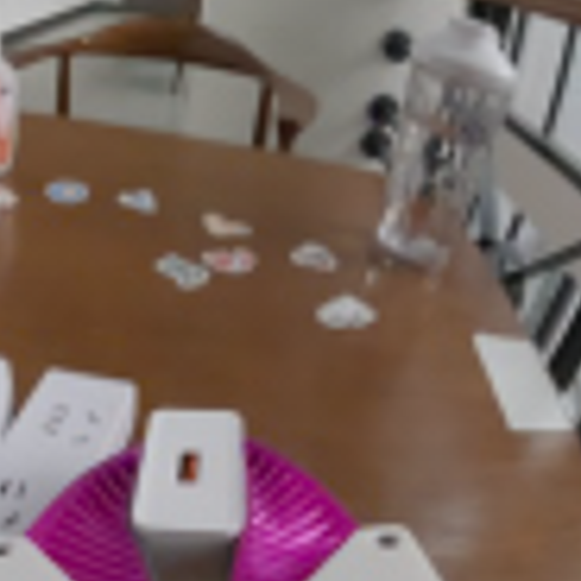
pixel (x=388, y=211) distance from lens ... 18 in
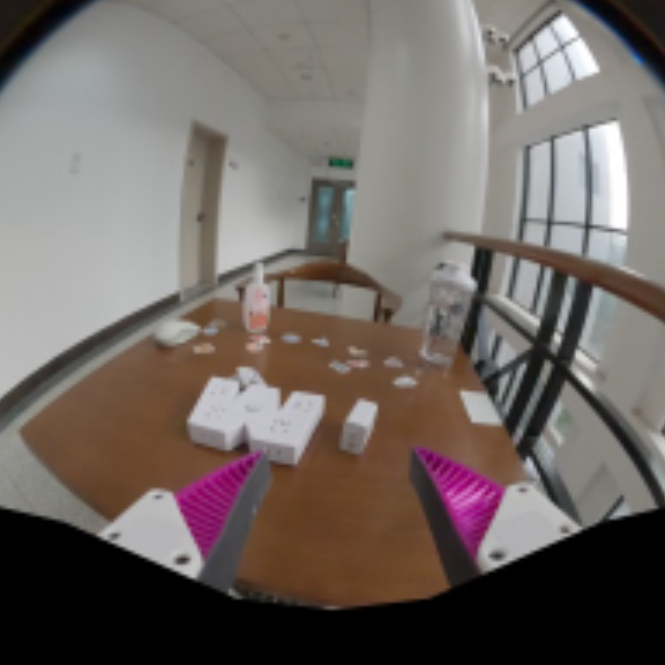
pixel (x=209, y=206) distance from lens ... 150 in
